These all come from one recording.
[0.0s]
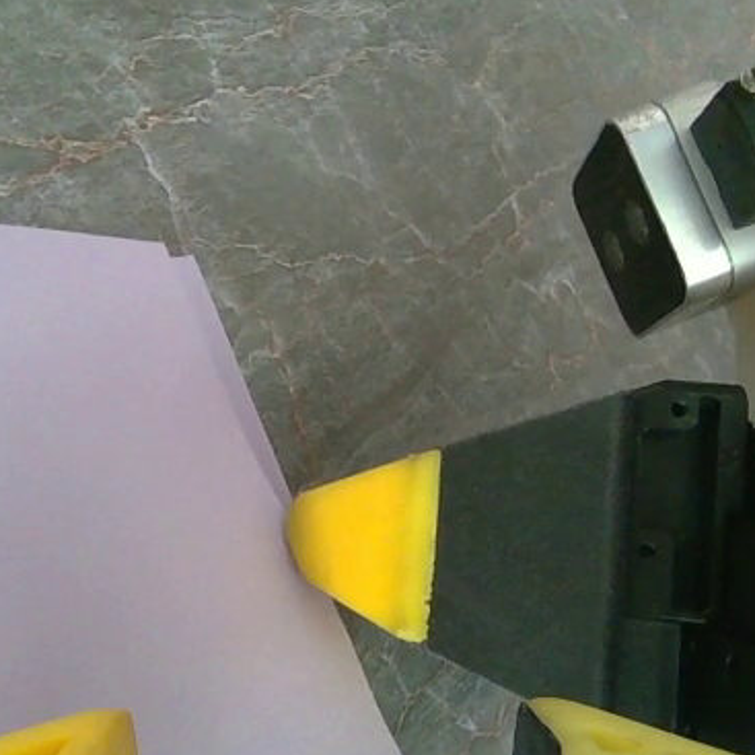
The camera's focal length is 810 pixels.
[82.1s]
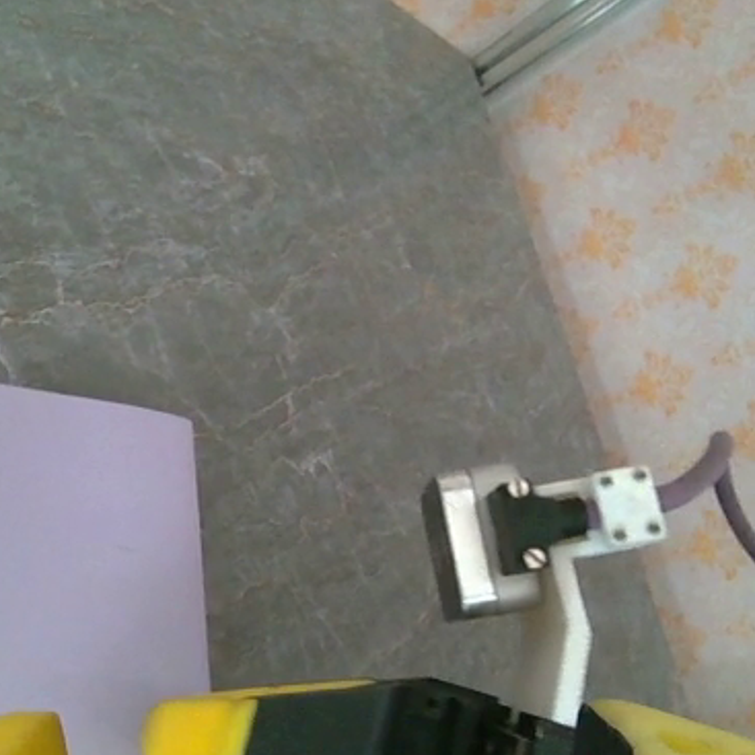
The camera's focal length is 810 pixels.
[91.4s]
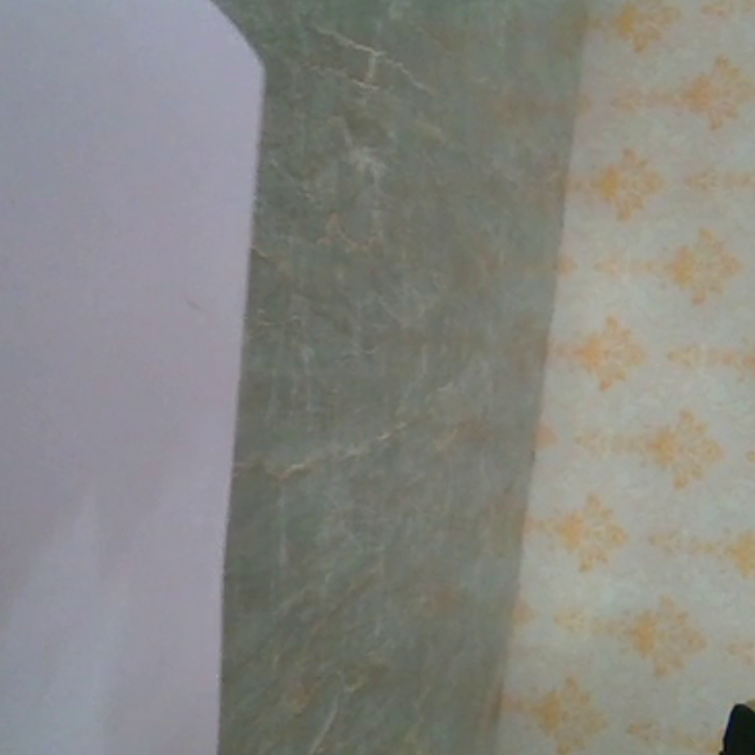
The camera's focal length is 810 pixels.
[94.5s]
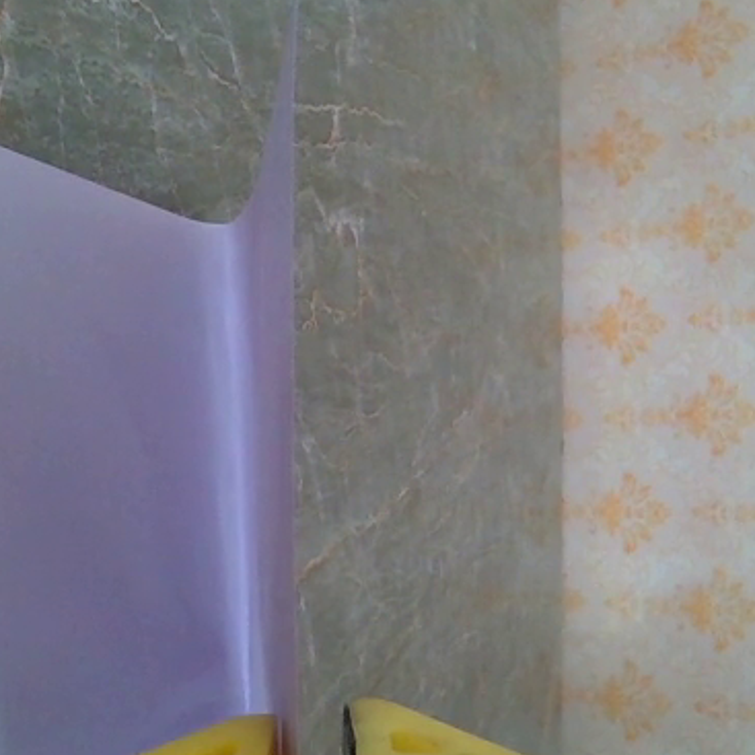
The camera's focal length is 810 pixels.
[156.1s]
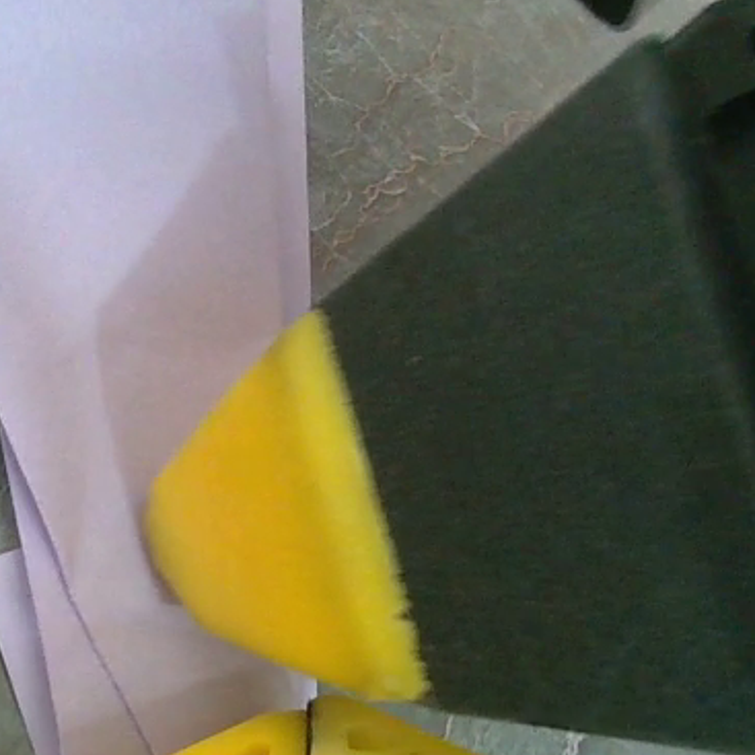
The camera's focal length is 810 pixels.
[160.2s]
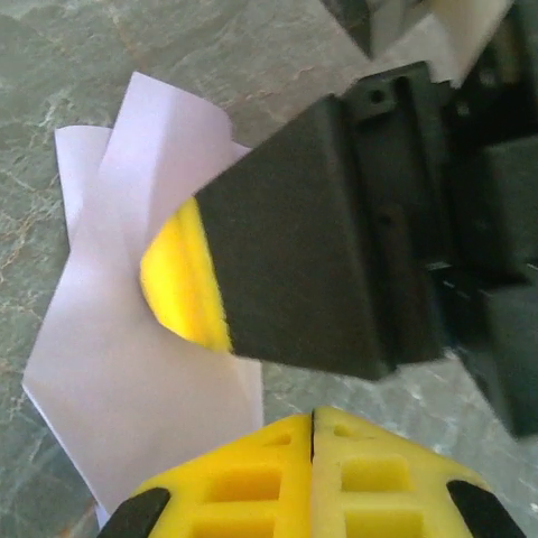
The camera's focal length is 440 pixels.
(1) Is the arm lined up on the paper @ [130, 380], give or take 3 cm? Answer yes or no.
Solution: No.
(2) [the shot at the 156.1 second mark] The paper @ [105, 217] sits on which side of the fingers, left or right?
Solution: left
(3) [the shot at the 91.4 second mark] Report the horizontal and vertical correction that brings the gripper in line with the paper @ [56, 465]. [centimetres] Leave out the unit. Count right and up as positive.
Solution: [-4, +2]
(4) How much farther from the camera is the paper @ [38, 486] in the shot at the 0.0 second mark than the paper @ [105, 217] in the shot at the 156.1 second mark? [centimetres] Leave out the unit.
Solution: 4
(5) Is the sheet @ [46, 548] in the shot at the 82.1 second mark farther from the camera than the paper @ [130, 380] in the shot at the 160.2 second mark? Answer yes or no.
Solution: Yes.
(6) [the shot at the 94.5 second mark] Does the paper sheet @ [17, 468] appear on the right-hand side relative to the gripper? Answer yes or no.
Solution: No.
